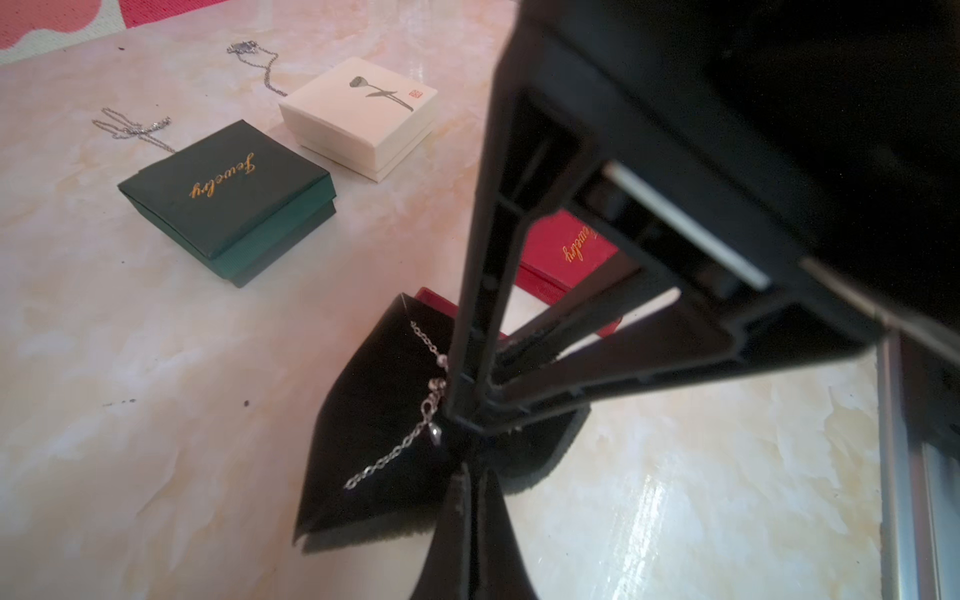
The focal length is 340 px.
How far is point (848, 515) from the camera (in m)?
0.173
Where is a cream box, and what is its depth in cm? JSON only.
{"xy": [361, 115], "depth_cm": 25.1}
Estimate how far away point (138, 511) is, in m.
0.146
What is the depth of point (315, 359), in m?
0.189
